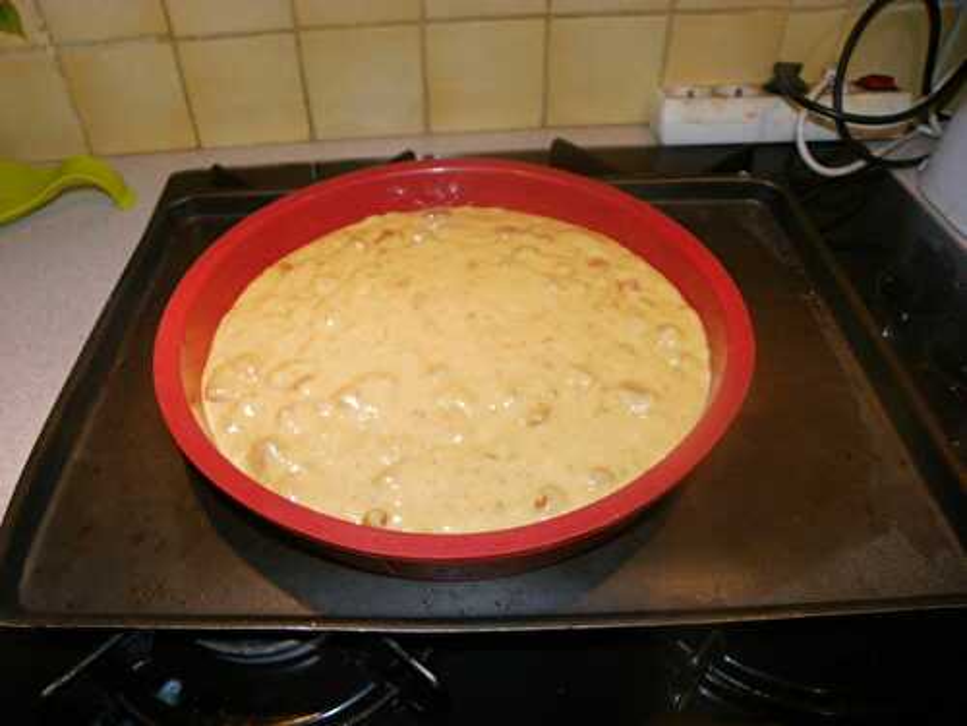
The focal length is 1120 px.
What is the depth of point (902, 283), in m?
0.657
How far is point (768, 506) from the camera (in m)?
0.539
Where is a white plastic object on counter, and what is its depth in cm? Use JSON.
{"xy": [759, 119], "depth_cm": 76.1}
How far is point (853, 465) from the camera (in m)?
0.555
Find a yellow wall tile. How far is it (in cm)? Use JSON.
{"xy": [130, 97], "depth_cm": 75.5}
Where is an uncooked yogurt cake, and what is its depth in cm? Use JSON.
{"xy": [455, 370], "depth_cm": 59.0}
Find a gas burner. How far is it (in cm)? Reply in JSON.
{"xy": [263, 649], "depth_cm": 52.7}
